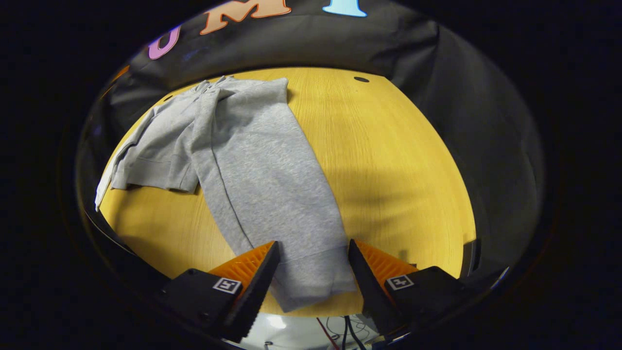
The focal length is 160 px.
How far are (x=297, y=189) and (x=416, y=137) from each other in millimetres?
265

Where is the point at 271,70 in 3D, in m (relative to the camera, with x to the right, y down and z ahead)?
(-0.153, -0.472, 0.449)

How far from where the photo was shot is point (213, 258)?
129mm

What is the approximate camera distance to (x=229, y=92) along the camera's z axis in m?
0.20

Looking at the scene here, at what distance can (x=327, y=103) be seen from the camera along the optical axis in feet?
0.95

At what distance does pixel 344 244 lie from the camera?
0.14 meters

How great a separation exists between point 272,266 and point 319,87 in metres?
0.43

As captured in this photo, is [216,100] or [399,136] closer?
[216,100]

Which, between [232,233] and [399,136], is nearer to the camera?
[232,233]

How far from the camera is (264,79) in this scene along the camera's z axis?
15.11 inches

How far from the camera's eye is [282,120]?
0.24 m

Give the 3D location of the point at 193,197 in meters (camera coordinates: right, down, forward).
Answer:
(-0.163, 0.028, 0.169)

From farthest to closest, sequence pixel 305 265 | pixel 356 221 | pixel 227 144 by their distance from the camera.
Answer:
pixel 227 144, pixel 356 221, pixel 305 265

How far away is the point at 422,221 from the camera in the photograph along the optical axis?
16.2 centimetres

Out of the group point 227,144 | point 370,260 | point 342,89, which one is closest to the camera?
point 370,260

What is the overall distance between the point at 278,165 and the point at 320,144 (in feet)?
0.23

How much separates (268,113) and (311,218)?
218 mm

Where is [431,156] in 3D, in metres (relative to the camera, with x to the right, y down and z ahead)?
(0.227, -0.049, 0.229)

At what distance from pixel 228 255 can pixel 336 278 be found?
117 millimetres

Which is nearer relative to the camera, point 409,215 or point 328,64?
point 409,215

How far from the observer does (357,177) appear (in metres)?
0.19

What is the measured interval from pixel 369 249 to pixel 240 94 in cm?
31.0

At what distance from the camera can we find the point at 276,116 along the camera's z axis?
0.25m
